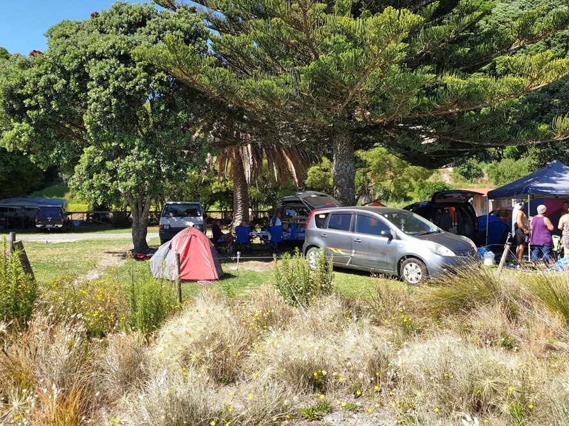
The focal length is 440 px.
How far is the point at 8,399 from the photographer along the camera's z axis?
372 centimetres

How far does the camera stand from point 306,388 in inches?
160

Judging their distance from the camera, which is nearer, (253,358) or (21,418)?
(21,418)

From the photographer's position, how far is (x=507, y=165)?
37793 mm

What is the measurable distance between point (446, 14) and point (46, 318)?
15.7 metres

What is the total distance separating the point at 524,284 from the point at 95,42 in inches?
467

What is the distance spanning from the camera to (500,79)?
1151 cm

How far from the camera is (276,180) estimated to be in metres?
24.5

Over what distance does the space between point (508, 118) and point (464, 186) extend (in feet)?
95.0

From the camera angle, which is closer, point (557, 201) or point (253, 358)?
point (253, 358)

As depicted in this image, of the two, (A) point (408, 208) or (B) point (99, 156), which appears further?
(A) point (408, 208)

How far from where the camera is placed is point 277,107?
12.8 meters

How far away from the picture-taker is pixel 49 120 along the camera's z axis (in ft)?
41.0

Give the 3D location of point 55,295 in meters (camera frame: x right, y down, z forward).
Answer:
(-2.76, 0.99, 5.32)

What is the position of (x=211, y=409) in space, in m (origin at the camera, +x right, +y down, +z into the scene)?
(-0.55, 1.48, 3.37)

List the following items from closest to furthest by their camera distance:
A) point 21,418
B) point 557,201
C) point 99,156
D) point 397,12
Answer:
point 21,418 < point 397,12 < point 99,156 < point 557,201

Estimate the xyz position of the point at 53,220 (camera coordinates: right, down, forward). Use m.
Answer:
(-14.09, 0.42, 26.84)

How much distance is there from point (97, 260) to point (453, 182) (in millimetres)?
41278

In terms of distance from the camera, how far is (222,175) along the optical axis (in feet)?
75.4

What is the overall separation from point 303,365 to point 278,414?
0.60 metres

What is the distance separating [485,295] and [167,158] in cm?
913

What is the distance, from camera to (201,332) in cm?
463

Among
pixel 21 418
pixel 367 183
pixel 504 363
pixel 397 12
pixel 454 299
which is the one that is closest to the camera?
pixel 21 418
